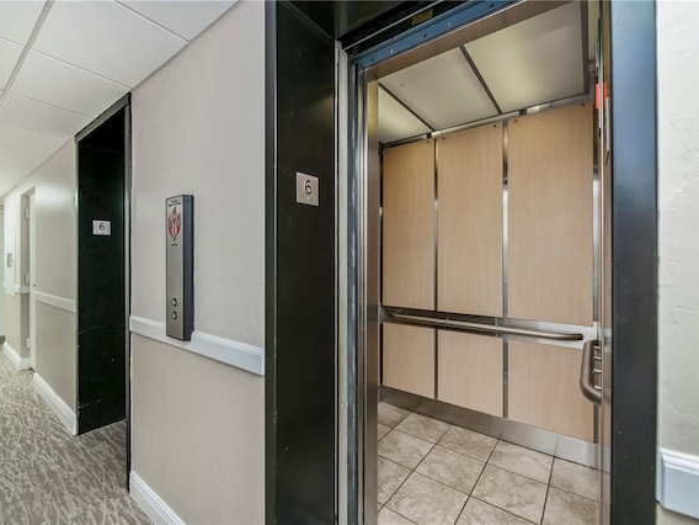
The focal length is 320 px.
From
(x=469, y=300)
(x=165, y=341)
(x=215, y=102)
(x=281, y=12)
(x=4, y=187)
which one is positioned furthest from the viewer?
(x=4, y=187)

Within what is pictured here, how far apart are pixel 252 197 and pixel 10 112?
2487mm

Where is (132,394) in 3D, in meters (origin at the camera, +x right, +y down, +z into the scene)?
(-1.46, 0.89, 2.19)

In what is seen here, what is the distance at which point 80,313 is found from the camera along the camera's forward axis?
2945mm

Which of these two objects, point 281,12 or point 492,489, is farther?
point 492,489

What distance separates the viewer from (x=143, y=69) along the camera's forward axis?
1894 mm

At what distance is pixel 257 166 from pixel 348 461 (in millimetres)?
1373

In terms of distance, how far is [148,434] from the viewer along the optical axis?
6.67ft

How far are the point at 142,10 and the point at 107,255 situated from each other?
7.85 ft

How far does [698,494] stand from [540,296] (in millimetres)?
2095

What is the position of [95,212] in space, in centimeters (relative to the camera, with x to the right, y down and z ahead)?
(-234, -46, 302)

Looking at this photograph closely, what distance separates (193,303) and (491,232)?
8.03 feet

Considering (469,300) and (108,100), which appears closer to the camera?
(108,100)

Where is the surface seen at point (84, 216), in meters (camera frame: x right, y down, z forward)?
(-2.38, -0.41, 2.94)

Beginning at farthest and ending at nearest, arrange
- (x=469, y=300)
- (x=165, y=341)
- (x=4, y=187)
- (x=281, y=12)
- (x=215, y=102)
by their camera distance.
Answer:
1. (x=4, y=187)
2. (x=469, y=300)
3. (x=165, y=341)
4. (x=215, y=102)
5. (x=281, y=12)

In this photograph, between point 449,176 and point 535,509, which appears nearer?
point 535,509

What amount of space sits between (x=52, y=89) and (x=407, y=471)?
139 inches

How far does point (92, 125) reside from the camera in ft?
8.60

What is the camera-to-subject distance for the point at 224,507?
1.50 meters

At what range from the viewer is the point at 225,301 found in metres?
1.49

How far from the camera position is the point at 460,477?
227cm

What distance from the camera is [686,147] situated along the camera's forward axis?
2.31 ft

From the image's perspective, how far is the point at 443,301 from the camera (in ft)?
10.3
